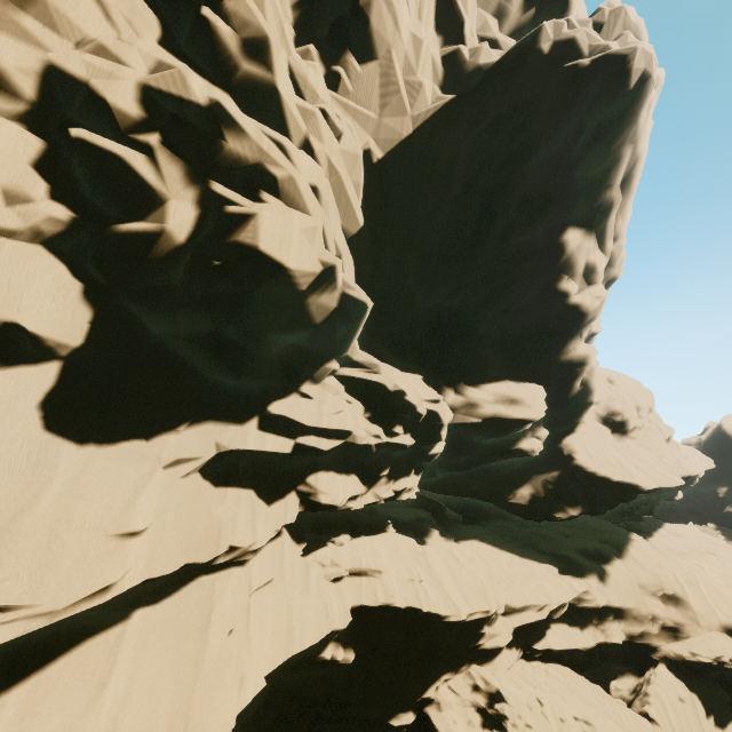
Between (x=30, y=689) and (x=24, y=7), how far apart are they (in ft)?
38.5

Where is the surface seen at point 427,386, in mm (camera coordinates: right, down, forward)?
(3213, 1051, 19219)

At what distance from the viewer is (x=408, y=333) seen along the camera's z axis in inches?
918

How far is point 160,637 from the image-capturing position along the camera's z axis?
7746 millimetres

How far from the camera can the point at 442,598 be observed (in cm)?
1540

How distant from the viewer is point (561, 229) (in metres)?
22.7

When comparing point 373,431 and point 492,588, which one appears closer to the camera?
point 373,431

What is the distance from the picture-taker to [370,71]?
15570 mm

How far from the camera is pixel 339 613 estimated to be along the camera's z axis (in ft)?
41.9

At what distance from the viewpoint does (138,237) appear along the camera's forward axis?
7684mm

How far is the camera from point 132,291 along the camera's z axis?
26.8 feet

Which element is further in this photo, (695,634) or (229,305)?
(695,634)

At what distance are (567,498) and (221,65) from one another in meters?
29.0

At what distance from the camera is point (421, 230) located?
20.7m

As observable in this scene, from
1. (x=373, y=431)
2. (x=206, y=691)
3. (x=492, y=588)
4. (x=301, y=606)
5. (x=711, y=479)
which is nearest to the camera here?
(x=206, y=691)

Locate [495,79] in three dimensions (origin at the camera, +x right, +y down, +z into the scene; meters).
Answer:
(6.56, -14.48, 18.50)

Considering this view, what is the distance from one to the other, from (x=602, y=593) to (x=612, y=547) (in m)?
6.35

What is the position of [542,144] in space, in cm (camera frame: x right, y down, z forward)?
(972, -1218, 2014)

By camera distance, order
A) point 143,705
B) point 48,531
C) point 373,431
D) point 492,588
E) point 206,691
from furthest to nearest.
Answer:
point 492,588
point 373,431
point 206,691
point 143,705
point 48,531

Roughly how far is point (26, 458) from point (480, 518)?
33.7 metres

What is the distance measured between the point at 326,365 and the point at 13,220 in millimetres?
9213

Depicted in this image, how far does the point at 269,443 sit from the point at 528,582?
697 inches

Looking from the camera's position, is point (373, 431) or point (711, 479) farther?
point (711, 479)
